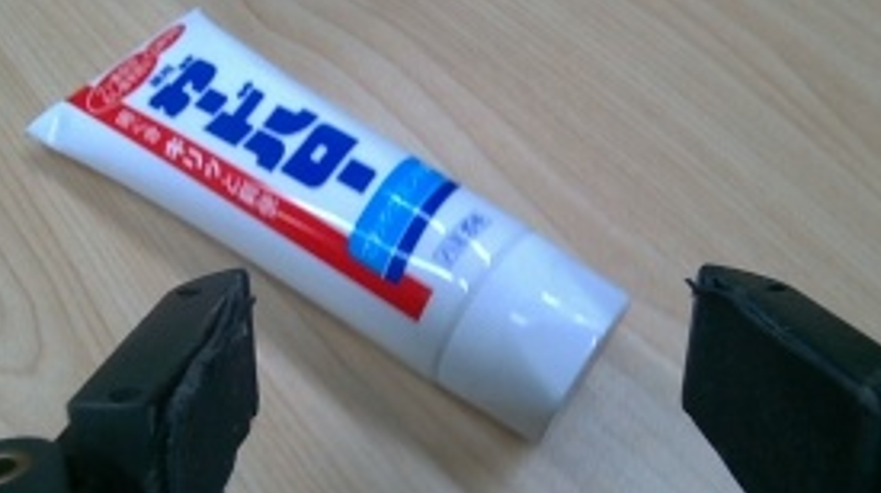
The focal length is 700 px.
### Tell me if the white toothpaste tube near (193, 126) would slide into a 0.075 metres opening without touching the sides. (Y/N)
Y

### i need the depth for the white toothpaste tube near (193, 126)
The z-distance from the camera to the white toothpaste tube near (193, 126) is 0.168 metres.

